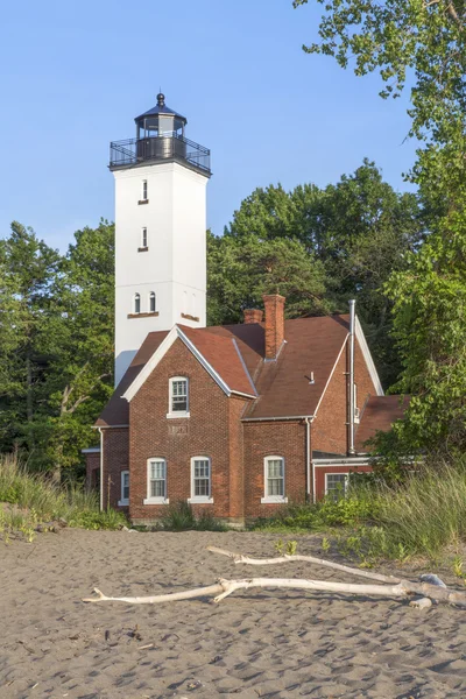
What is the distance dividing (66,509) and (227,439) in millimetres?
13087

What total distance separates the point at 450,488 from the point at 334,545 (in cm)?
185

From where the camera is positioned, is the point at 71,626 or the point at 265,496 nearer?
the point at 71,626

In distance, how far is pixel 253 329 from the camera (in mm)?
39969

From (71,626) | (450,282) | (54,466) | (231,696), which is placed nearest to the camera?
(231,696)

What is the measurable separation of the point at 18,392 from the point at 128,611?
44.8 metres

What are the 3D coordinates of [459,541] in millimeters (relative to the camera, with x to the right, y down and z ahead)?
(2919, 2469, 12734)

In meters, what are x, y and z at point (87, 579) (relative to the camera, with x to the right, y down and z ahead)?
(-1.89, 3.00, 12.91)

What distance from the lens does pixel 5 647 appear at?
9.15 meters

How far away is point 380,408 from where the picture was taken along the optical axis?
38656 mm

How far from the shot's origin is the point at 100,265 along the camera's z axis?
59.5 meters

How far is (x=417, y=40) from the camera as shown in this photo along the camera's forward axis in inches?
852

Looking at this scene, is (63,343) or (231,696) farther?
(63,343)

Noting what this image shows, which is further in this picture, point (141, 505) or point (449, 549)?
point (141, 505)

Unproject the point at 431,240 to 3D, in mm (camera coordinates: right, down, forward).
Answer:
(4323, -2371, 21516)

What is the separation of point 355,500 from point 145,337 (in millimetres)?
28825

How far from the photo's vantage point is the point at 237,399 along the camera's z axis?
35312 mm

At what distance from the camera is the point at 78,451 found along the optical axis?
4947cm

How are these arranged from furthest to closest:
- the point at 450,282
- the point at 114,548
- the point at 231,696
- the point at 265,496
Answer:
1. the point at 265,496
2. the point at 450,282
3. the point at 114,548
4. the point at 231,696

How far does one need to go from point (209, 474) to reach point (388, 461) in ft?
45.2

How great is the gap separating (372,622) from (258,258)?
44.2 m

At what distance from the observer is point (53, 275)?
57.8 m

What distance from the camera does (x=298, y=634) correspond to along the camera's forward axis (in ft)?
28.1
